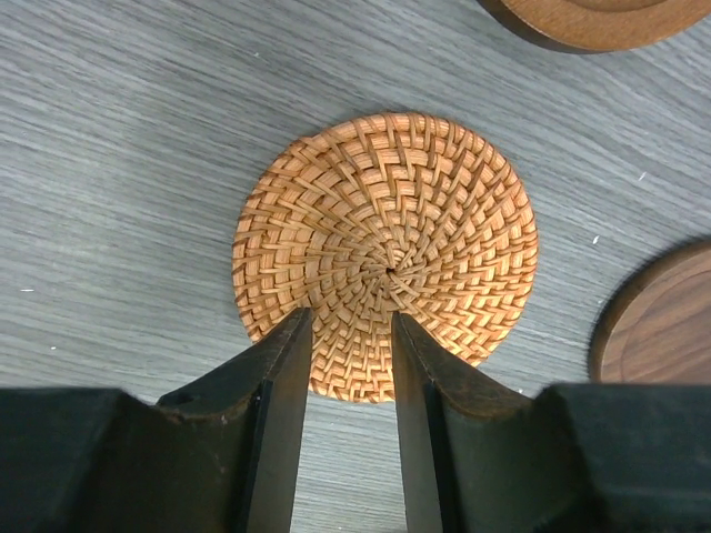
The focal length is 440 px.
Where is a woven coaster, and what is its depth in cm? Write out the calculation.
Pixel: (381, 215)
Edges: (240, 312), (525, 196)
Apparent size = √((525 - 240)² + (312 - 196)²) = 308 px
Physical size ≈ 10.2 cm
Depth = focal length · physical size / apparent size = 440 · 10.2 / 308 = 14.6 cm
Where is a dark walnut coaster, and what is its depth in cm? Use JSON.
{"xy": [652, 335], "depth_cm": 17.8}
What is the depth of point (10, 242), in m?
0.132
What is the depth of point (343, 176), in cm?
13.4
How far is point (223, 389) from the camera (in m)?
0.079
